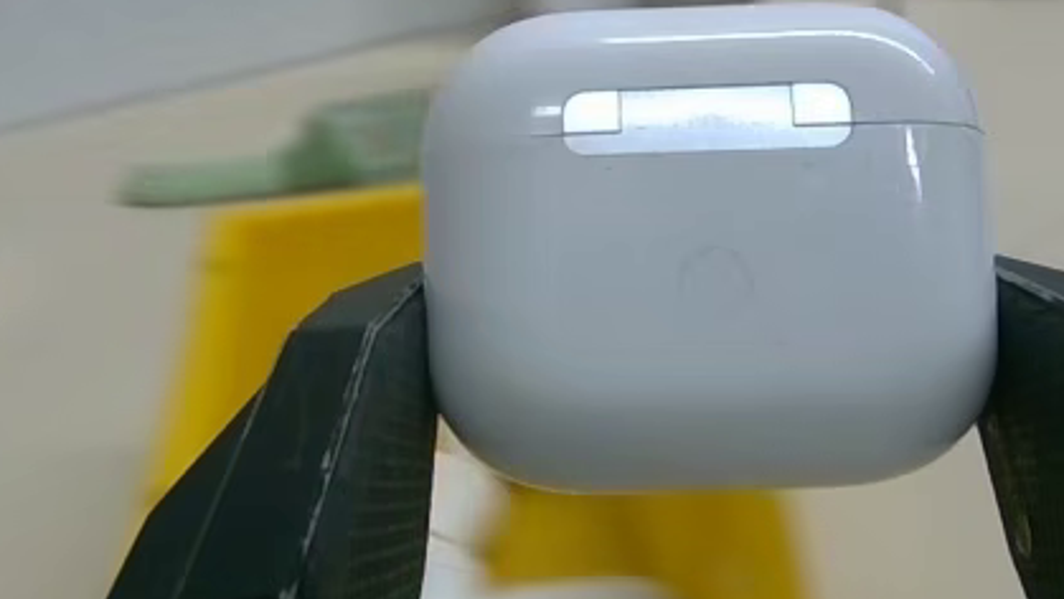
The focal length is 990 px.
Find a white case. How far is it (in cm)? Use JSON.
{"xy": [709, 247], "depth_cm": 8.8}
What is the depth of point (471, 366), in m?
0.09
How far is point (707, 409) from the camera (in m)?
0.09
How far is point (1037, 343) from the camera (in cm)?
8.3
